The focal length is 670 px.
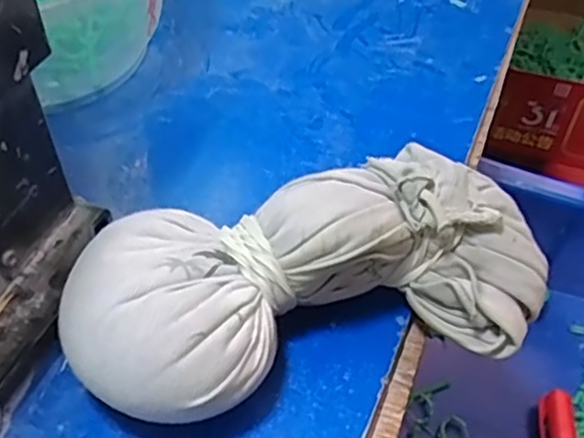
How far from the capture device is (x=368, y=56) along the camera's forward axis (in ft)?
0.98

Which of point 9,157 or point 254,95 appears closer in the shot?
point 9,157

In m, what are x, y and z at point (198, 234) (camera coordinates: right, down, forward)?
(-0.027, 0.004, 0.191)

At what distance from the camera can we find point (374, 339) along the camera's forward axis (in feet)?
0.68

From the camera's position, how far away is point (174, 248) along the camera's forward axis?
0.18 meters

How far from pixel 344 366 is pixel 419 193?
0.06 metres

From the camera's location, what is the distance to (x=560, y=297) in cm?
38.2

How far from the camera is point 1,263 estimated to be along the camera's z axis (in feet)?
0.63

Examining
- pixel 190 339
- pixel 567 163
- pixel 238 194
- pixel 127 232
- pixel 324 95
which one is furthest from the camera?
pixel 567 163

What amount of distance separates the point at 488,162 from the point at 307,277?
0.19m

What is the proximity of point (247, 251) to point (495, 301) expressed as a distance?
74 millimetres

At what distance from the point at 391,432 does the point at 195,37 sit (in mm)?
198

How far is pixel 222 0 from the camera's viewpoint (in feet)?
1.07

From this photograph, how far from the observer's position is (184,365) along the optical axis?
0.537ft

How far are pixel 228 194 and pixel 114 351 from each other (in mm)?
93

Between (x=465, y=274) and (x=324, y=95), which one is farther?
(x=324, y=95)

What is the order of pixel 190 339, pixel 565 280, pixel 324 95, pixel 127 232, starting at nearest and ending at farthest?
pixel 190 339 < pixel 127 232 < pixel 324 95 < pixel 565 280

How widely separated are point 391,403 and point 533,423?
0.18 m

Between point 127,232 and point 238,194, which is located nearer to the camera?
point 127,232

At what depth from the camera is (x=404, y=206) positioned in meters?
0.19

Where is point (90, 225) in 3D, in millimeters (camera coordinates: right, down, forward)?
(-65, 2, 216)

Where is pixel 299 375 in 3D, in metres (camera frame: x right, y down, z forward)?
(0.002, 0.046, 0.199)

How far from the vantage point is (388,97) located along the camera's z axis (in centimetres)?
28.1
